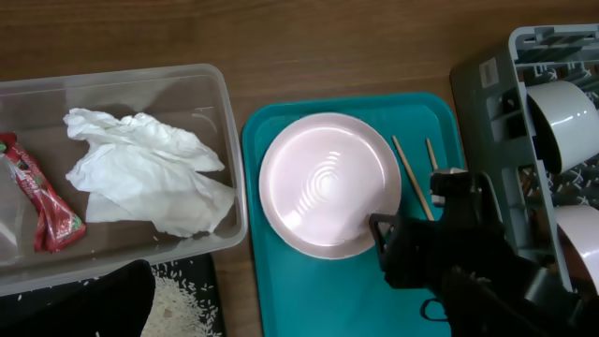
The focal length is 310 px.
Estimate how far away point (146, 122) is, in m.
0.365
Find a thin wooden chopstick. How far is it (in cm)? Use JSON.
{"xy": [402, 155], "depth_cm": 43.2}
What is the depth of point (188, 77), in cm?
30.8
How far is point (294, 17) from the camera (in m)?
0.442
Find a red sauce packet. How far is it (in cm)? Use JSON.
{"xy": [61, 226], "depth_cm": 33.3}
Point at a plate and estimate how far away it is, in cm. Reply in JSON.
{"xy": [329, 171], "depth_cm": 40.7}
